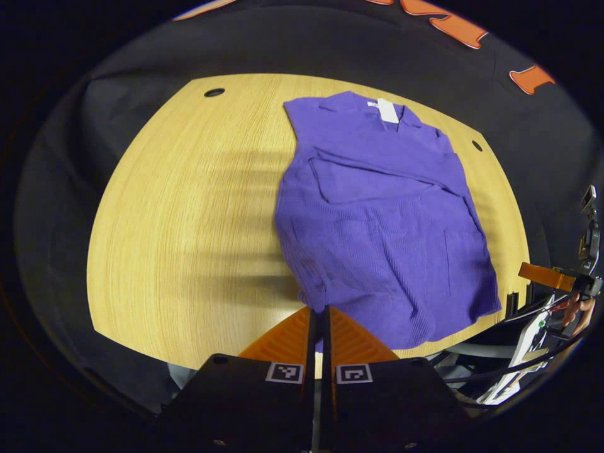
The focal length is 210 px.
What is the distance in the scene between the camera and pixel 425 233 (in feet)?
0.988

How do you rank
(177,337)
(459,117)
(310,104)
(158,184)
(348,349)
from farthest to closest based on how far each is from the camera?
(459,117)
(310,104)
(158,184)
(177,337)
(348,349)

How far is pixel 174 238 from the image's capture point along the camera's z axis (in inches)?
10.34

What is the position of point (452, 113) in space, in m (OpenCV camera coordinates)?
(0.552, -0.497, 0.482)

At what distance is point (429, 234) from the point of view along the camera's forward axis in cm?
30.2

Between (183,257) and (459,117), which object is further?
(459,117)

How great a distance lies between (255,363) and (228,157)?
346 mm

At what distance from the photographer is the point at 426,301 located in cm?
25.2

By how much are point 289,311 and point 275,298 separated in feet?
0.089

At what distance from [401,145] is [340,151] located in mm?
158

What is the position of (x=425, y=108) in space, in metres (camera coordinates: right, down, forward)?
(0.418, -0.476, 0.487)

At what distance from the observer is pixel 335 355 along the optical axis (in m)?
0.081

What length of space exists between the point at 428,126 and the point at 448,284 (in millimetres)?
482

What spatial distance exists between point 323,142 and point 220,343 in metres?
0.406

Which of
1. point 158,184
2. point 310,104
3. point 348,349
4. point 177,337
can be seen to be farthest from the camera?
point 310,104

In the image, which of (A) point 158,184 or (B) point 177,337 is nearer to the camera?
(B) point 177,337

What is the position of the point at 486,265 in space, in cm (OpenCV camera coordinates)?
(38.3, 9.2, 28.2)

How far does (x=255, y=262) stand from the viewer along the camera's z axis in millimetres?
265

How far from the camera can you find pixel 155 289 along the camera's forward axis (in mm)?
231

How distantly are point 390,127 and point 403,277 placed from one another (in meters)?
0.385

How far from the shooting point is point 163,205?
0.278 m

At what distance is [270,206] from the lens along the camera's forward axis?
0.296 meters

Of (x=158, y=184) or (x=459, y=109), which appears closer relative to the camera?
(x=158, y=184)
